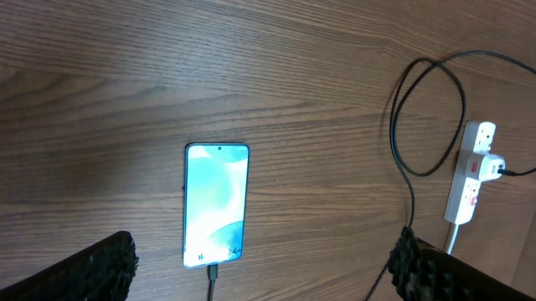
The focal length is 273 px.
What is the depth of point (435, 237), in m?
0.566
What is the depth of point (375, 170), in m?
0.444
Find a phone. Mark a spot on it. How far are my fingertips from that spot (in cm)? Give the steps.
Where the fingertips would meet: pixel (265, 247), depth: about 9.5 cm
Phone: pixel (215, 204), depth: about 33.1 cm
Forward = object depth - fingertip depth = 33.1 - 9.5 = 23.6 cm
Right of the fingertips: about -6.3 cm
Down from the fingertips: about 3.1 cm
Straight-line distance = sqrt(forward^2 + right^2 + down^2) = sqrt(23.6^2 + (-6.3)^2 + 3.1^2) = 24.6 cm
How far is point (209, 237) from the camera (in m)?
0.339
